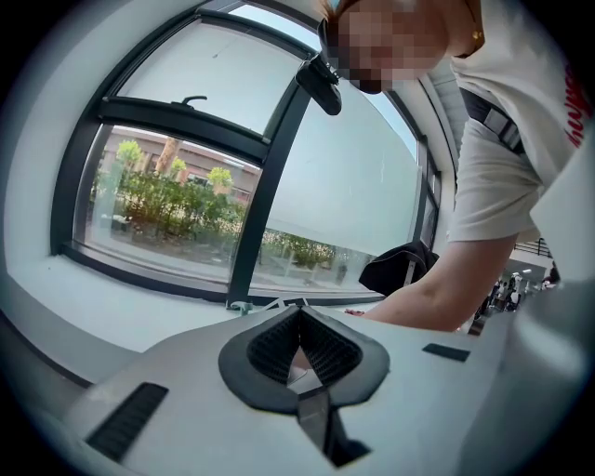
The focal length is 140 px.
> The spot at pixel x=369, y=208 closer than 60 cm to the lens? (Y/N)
N
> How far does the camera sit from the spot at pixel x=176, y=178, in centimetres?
In camera coordinates, the spot at pixel x=176, y=178 has a depth of 43.7 cm.
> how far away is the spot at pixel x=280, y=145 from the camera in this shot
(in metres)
Seen from the camera, the spot at pixel x=280, y=145 lies at a depth of 0.501 m.
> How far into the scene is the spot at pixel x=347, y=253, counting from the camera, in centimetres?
The distance between the lens and the spot at pixel x=347, y=253 is 90.4 cm.
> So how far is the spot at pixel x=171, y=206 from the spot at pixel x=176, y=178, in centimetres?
The spot at pixel x=171, y=206 and the spot at pixel x=176, y=178 are 11.5 cm apart.
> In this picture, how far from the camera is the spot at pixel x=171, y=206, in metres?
From the lens, the spot at pixel x=171, y=206 is about 0.447 m away.
